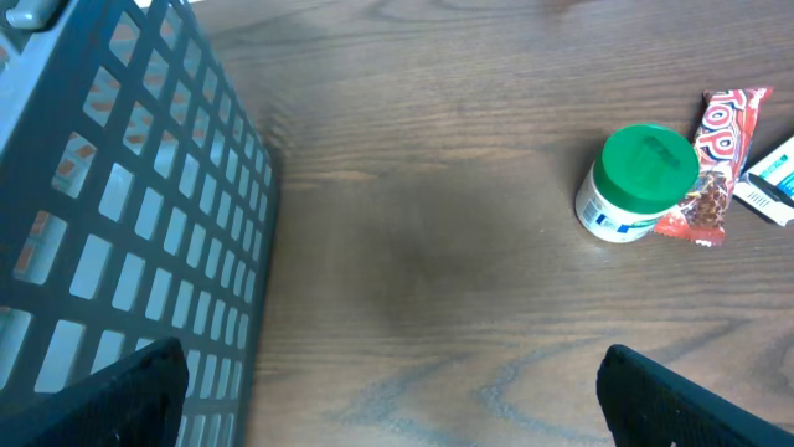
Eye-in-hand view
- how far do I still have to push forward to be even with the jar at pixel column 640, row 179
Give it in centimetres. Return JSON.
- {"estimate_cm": 20.1}
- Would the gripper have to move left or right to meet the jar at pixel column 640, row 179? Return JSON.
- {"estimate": "right"}
